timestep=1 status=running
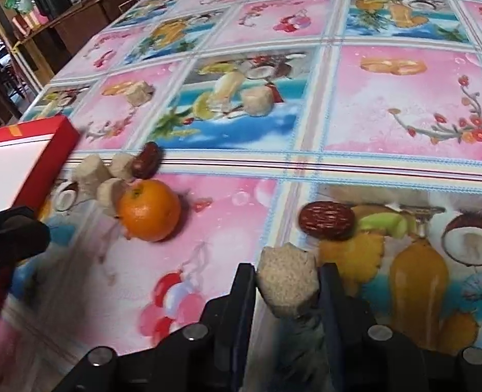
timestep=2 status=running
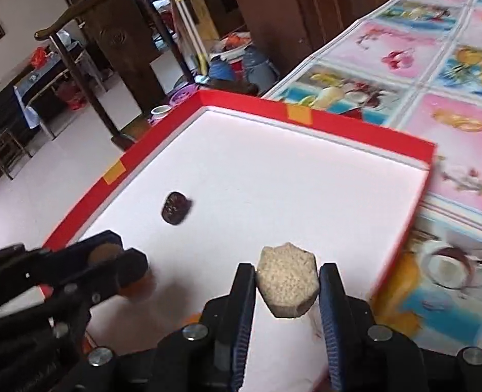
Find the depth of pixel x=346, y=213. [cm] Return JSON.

{"value_cm": 21.2}

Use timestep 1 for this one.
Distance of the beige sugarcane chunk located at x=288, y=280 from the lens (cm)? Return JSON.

{"value_cm": 10.8}

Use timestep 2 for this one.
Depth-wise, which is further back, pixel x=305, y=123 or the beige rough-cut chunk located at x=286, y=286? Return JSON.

{"value": "pixel x=305, y=123"}

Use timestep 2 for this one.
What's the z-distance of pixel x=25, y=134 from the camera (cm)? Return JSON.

{"value_cm": 315.3}

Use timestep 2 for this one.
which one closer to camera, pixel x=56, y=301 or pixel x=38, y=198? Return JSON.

{"value": "pixel x=56, y=301"}

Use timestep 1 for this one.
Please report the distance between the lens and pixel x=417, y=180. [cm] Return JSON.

{"value_cm": 15.1}

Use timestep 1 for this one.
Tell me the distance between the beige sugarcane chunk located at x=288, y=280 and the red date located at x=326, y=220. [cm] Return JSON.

{"value_cm": 4.5}

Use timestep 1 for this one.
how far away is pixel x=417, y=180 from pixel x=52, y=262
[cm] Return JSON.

{"value_cm": 25.0}

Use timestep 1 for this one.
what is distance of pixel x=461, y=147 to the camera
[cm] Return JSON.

{"value_cm": 15.3}

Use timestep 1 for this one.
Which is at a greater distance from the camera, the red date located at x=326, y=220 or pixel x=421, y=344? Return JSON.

{"value": "red date located at x=326, y=220"}

